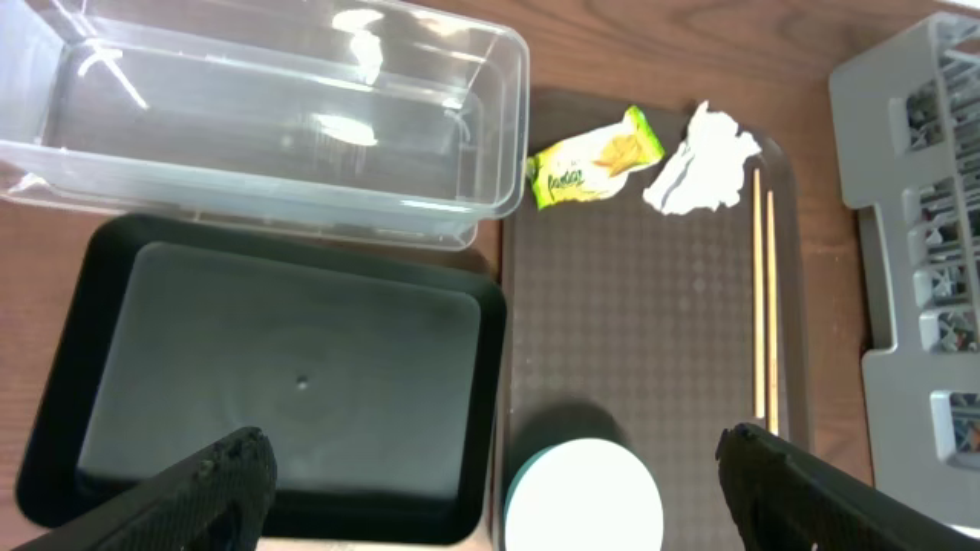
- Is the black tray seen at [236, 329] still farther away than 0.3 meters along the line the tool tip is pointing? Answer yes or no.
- no
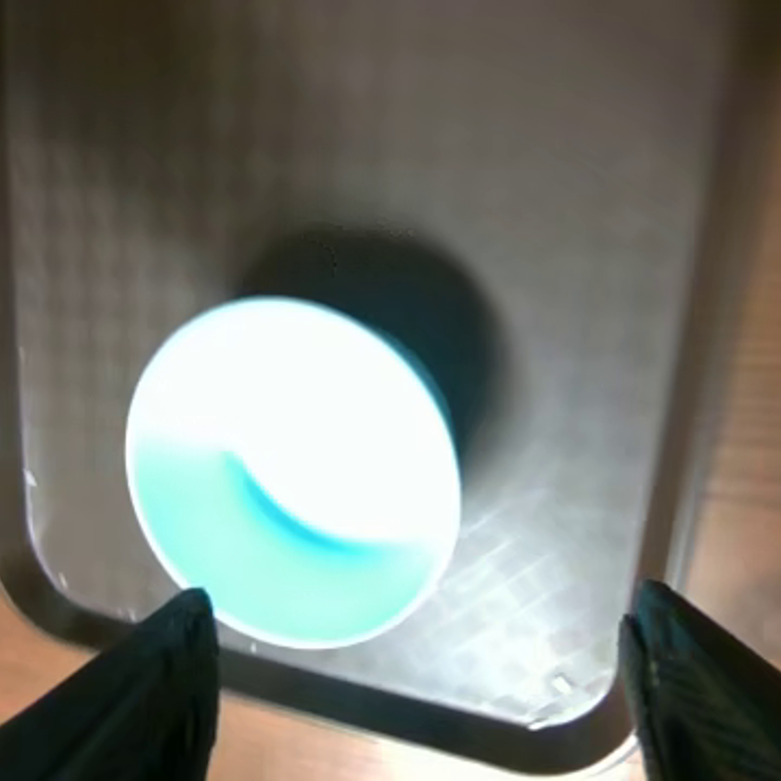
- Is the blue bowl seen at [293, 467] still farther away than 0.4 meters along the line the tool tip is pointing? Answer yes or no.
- no
